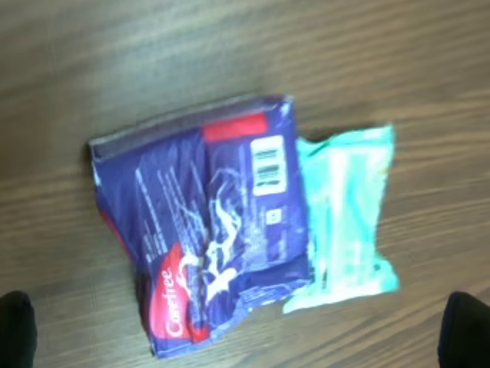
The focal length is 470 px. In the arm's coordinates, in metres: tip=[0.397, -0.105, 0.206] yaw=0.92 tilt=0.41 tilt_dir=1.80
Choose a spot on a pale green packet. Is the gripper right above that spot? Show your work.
Pale green packet: pixel (347, 161)
Spot straight below the gripper: (147, 175)
Gap right in the image: about 0.132 m
Gap up in the image: about 0.000 m
Image right, in the arm's axes = (cos(yaw), sin(yaw)) = (cos(0.92), sin(0.92)) = (0.606, 0.796)
Image up, in the arm's axes = (-sin(yaw), cos(yaw)) = (-0.796, 0.606)
Move = gap right * image right + gap up * image up = 0.132 * (0.606, 0.796) + 0.000 * (-0.796, 0.606) = (0.080, 0.105) m
New position = tip + move = (0.397, -0.105) + (0.080, 0.105) = (0.477, 0.000) m
Distance to move = sqrt(0.080^2 + 0.105^2) = 0.132 m
Lined up (within 0.02 m)? 0.132 >= 0.02, so no
